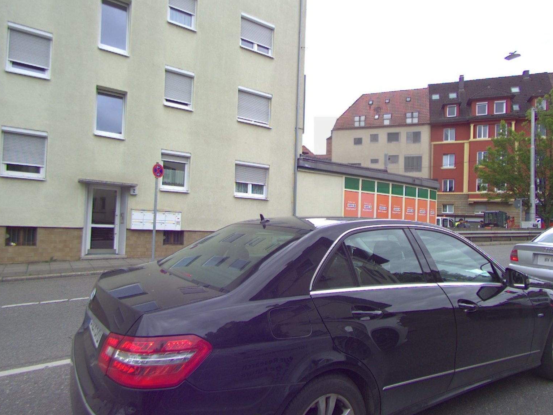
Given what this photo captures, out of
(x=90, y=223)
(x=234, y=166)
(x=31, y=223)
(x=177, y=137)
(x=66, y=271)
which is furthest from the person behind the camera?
(x=234, y=166)

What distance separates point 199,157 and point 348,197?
799 cm

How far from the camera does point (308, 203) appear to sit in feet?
53.7

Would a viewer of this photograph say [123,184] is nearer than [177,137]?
Yes

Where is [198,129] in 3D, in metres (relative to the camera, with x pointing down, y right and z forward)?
(-2.79, -2.93, 13.21)

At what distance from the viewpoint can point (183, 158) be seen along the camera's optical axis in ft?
42.7

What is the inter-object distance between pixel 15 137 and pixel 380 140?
47.5m

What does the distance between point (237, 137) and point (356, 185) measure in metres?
6.92

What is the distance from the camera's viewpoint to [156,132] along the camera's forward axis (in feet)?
40.3

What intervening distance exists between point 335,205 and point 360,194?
1766 millimetres

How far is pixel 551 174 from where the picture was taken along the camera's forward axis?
2637 centimetres

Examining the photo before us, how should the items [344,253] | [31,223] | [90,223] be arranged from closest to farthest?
[344,253], [31,223], [90,223]

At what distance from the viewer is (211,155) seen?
44.2 ft

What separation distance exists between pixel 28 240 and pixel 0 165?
219cm

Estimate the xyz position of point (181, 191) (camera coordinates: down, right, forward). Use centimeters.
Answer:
(-54, -347, 1279)

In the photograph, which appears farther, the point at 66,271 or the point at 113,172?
the point at 113,172

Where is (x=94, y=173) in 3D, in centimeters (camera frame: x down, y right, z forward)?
(-105, -582, 1117)

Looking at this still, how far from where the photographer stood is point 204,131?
527 inches

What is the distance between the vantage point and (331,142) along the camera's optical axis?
5365cm

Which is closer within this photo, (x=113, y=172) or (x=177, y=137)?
(x=113, y=172)

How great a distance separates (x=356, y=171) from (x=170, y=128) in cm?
941

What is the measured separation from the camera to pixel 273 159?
15189 mm

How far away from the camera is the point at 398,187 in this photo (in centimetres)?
1994
